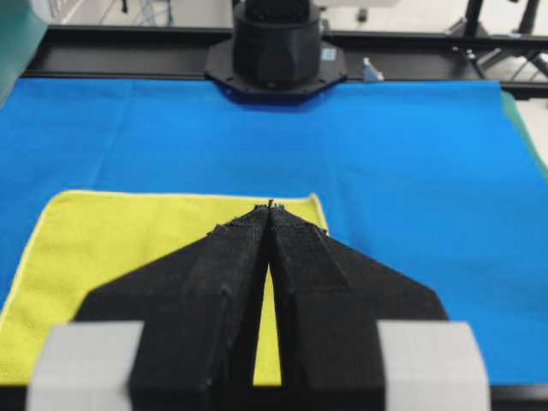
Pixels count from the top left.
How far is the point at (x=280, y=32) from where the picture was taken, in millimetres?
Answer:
605 millimetres
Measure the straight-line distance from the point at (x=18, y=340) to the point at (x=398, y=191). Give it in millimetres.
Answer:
462 millimetres
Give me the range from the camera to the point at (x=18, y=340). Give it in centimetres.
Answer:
8.9 centimetres
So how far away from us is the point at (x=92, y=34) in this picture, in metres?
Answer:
0.751 metres
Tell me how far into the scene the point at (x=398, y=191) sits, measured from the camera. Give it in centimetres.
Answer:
51.8 centimetres
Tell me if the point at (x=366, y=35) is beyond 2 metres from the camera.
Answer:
no
